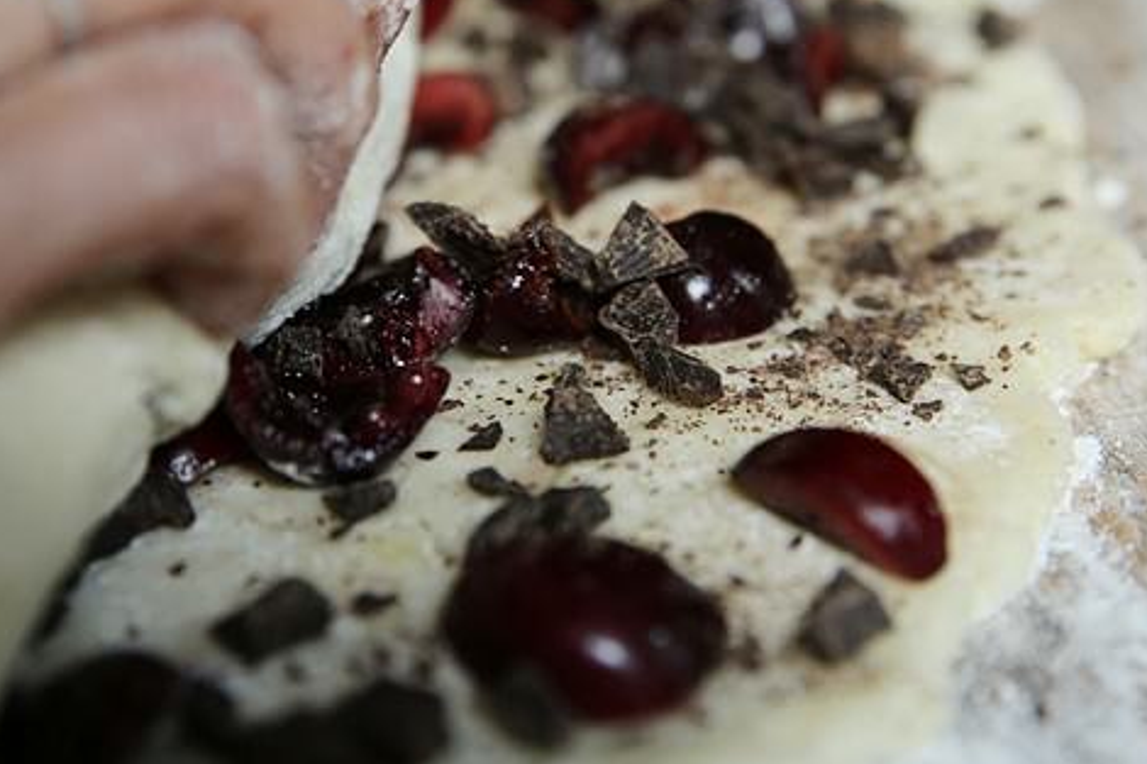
Q: What would a ruler say the dark red cherry at x=584, y=626 is, lengthwise?
[A] 44 millimetres [B] 25 millimetres
A: B
Q: Next, the distance between the chopped chocolate at x=345, y=755 and the dark red cherry at x=584, y=626.
[A] 46 millimetres [B] 24 millimetres
A: B
